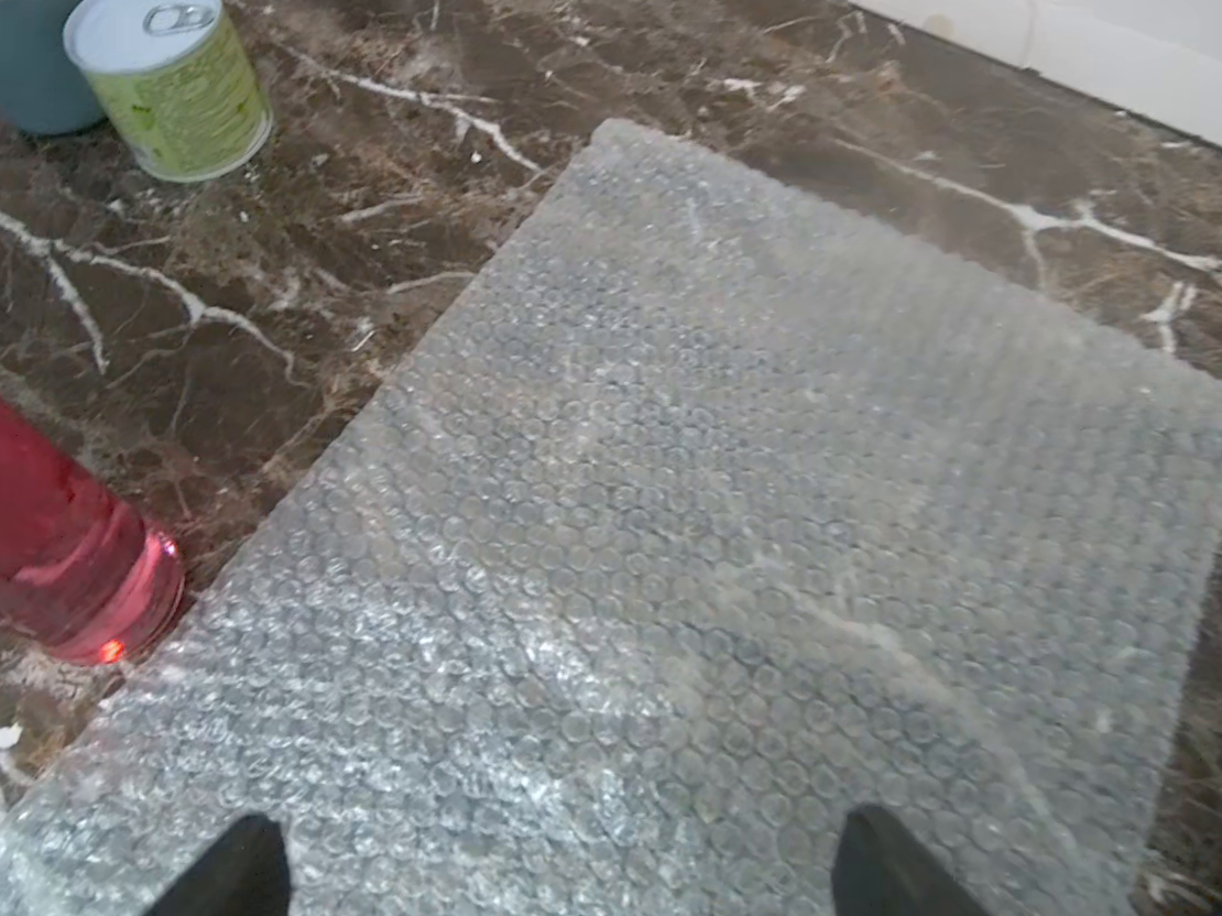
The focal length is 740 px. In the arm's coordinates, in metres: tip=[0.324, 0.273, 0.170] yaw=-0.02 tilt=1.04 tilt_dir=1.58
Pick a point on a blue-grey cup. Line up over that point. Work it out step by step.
Blue-grey cup: pixel (1, 35)
Where the gripper would land: (589, 902)
Error right in the image ≈ -0.278 m
Error up in the image ≈ 0.328 m
Image right, in the arm's axes = (cos(yaw), sin(yaw)) = (cos(-0.02), sin(-0.02)) = (1.000, -0.020)
Image up, in the arm's axes = (-sin(yaw), cos(yaw)) = (0.020, 1.000)
Move = error right × image right + error up × image up = -0.278 × (1.000, -0.020) + 0.328 × (0.020, 1.000) = (-0.271, 0.334) m
New position = tip + move = (0.324, 0.273) + (-0.271, 0.334) = (0.053, 0.607) m
Length of the move = √((-0.271)² + 0.334²) = 0.430 m
Lined up before the move (within 0.02 m)? 0.430 ≥ 0.02, so no
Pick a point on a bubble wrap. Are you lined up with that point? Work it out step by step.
Bubble wrap: pixel (709, 456)
Where the gripper would land: (589, 902)
Error right in the image ≈ 0.050 m
Error up in the image ≈ 0.144 m
Image right, in the arm's axes = (cos(yaw), sin(yaw)) = (cos(-0.02), sin(-0.02)) = (1.000, -0.020)
Image up, in the arm's axes = (-sin(yaw), cos(yaw)) = (0.020, 1.000)
Move = error right × image right + error up × image up = 0.050 × (1.000, -0.020) + 0.144 × (0.020, 1.000) = (0.053, 0.143) m
New position = tip + move = (0.324, 0.273) + (0.053, 0.143) = (0.377, 0.416) m
Length of the move = √(0.053² + 0.143²) = 0.153 m
Lined up (within 0.02 m)? 0.153 ≥ 0.02, so no
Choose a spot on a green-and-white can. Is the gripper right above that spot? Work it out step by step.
Green-and-white can: pixel (176, 79)
Where the gripper would land: (589, 902)
Error right in the image ≈ -0.187 m
Error up in the image ≈ 0.301 m
Image right, in the arm's axes = (cos(yaw), sin(yaw)) = (cos(-0.02), sin(-0.02)) = (1.000, -0.020)
Image up, in the arm's axes = (-sin(yaw), cos(yaw)) = (0.020, 1.000)
Move = error right × image right + error up × image up = -0.187 × (1.000, -0.020) + 0.301 × (0.020, 1.000) = (-0.181, 0.305) m
New position = tip + move = (0.324, 0.273) + (-0.181, 0.305) = (0.143, 0.578) m
Length of the move = √((-0.181)² + 0.305²) = 0.355 m
Lined up (within 0.02 m)? 0.355 ≥ 0.02, so no
